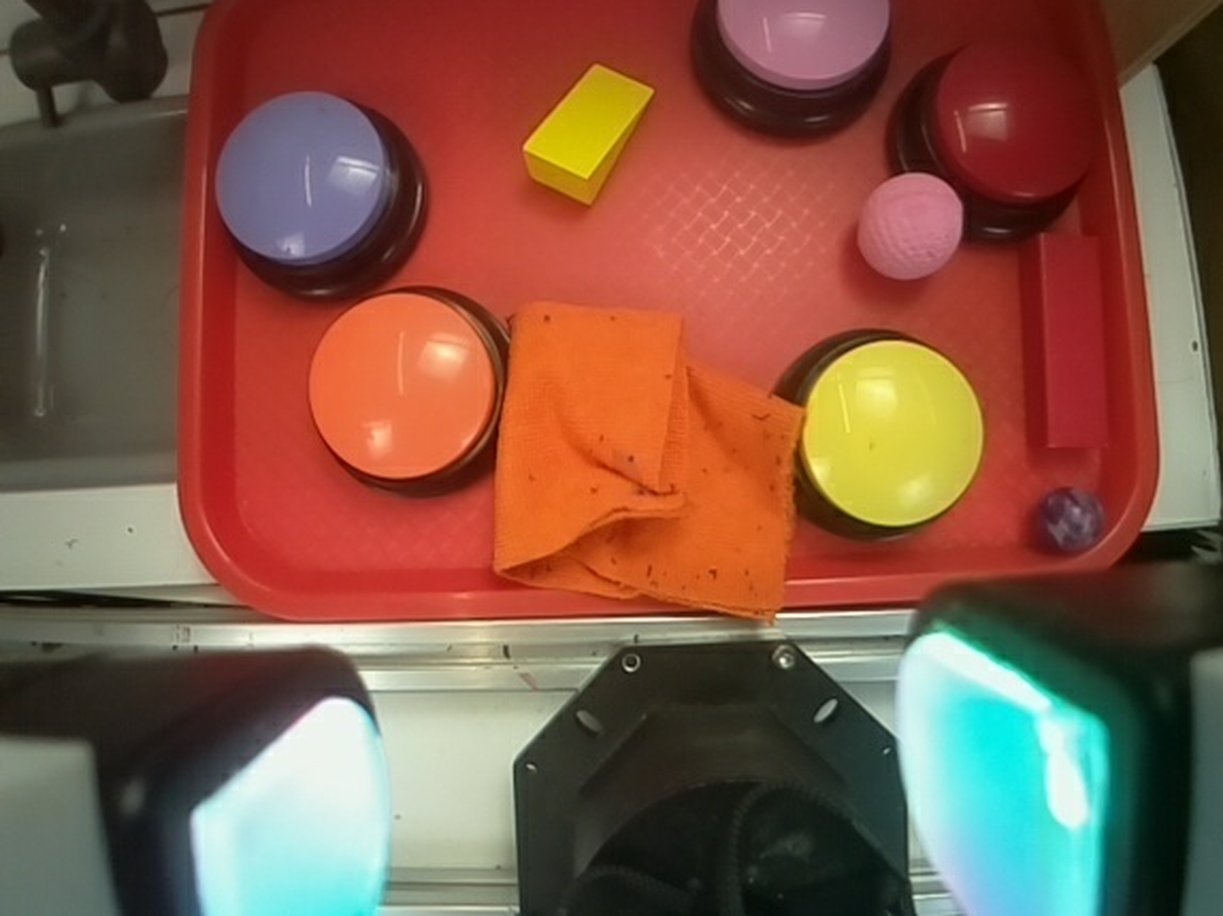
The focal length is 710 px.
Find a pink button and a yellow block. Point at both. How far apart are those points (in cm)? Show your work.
Pink button: pixel (797, 18), depth ~ 27.2 cm
Yellow block: pixel (586, 131), depth ~ 28.5 cm
Difference across the image ~ 9.4 cm
Depth difference = 28.5 - 27.2 = 1.3 cm
Distance = sqrt(difference across the image**2 + depth difference**2) = sqrt(9.4**2 + 1.3**2) = 9.5 cm
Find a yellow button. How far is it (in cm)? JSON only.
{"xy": [889, 429], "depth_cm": 26.8}
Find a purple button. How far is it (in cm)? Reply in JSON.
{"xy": [310, 184], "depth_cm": 27.0}
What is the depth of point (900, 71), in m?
0.305
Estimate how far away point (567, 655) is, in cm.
28.3
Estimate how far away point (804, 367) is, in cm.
28.5
